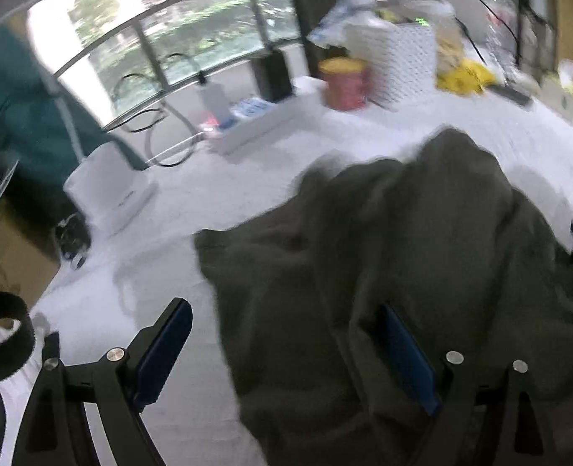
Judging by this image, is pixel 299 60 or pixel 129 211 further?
pixel 299 60

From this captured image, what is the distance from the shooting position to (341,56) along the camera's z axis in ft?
1.034

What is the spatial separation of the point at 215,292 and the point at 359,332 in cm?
10.6

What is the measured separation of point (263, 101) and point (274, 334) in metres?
0.277

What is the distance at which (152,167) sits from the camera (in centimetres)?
31.6

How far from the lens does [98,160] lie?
23.5 centimetres

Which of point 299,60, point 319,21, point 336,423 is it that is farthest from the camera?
point 299,60

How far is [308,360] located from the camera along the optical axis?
0.130 metres

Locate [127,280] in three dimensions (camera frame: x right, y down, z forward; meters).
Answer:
(-0.147, 0.044, 0.202)

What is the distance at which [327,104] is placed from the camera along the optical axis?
0.309m

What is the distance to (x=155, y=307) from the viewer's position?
0.591ft

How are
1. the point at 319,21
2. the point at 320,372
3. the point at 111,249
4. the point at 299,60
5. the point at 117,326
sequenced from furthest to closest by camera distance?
1. the point at 299,60
2. the point at 319,21
3. the point at 111,249
4. the point at 117,326
5. the point at 320,372

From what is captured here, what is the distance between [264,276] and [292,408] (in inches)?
3.34

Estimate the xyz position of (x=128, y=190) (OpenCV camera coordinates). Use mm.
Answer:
(-195, -52, 274)

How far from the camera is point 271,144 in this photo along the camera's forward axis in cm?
27.8

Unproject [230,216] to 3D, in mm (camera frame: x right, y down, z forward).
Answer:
(-49, -14, 221)

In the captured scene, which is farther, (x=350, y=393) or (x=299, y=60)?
(x=299, y=60)

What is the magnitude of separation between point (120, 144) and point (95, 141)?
0.037m

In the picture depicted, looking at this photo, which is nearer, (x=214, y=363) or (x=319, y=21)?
(x=214, y=363)

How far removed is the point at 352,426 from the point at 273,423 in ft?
0.134

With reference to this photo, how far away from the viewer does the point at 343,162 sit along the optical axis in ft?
0.758

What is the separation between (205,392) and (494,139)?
1.199 feet

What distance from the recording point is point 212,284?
0.179 m
